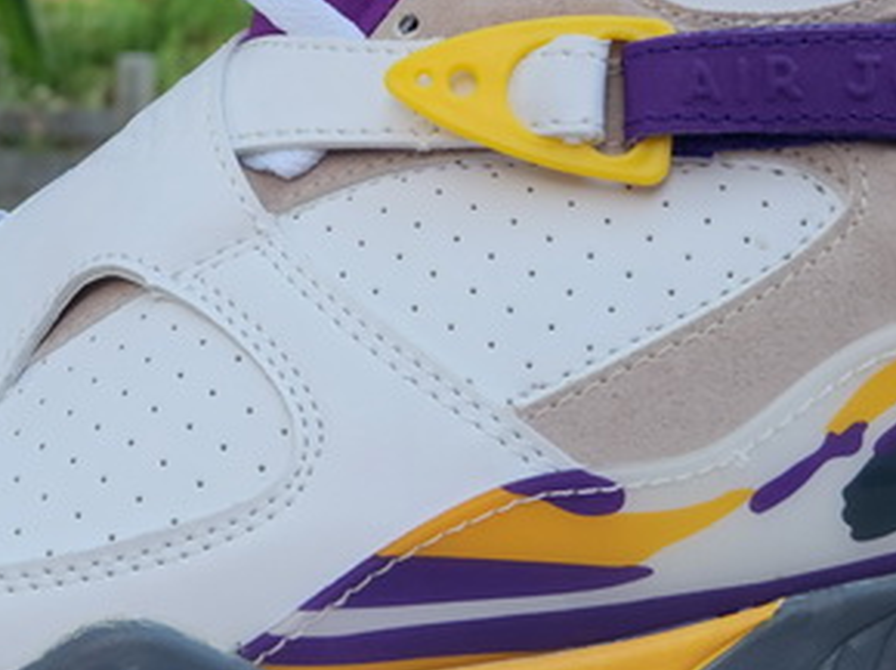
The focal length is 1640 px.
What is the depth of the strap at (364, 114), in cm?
24.6
